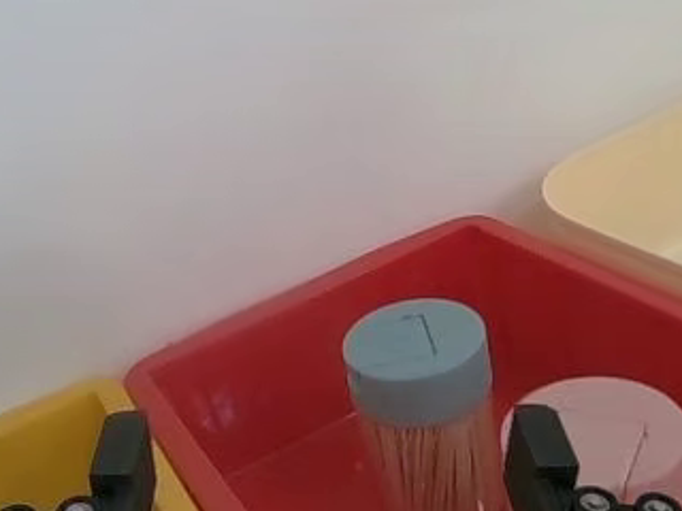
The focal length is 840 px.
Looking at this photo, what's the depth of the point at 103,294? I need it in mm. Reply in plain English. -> The distance between the lens and the point at 103,294 is 334 mm.
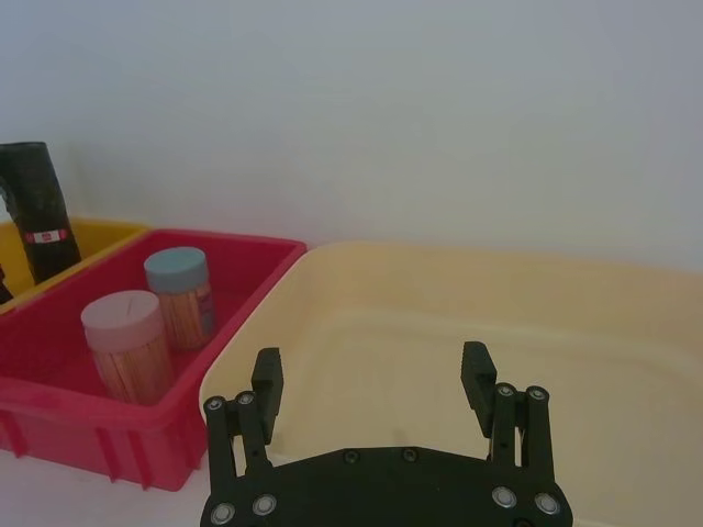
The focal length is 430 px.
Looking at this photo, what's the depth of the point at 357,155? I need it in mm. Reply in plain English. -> The distance between the lens and the point at 357,155 is 389 mm.
